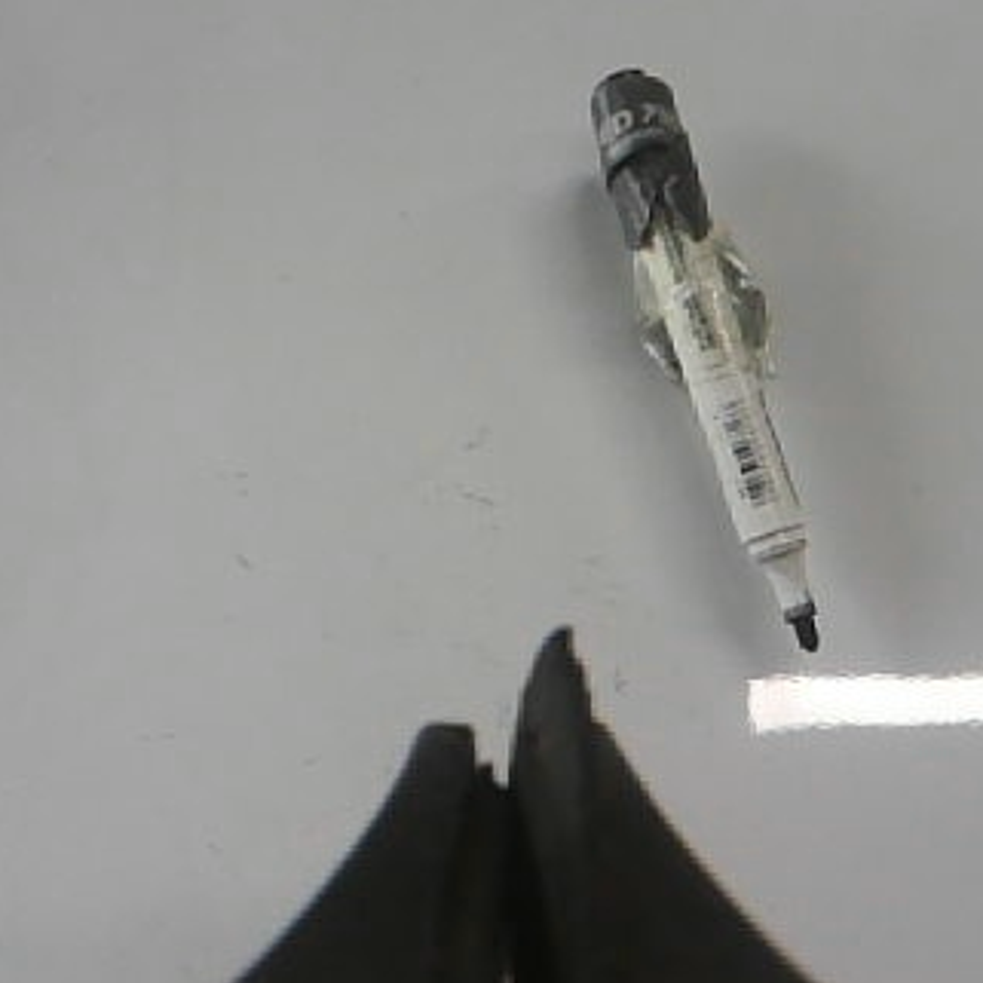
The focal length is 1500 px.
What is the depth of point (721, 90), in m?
0.37
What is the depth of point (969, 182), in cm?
35.8
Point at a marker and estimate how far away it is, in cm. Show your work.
Pixel: (708, 362)
Edges: (641, 72), (778, 612)
Apparent span = √((778 - 641)² + (612 - 72)²) = 557 px
Actual span ≈ 12.6 cm
Depth = focal length × actual span / apparent span = 1500 × 12.6 / 557 = 33.9 cm
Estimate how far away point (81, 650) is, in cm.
35.3
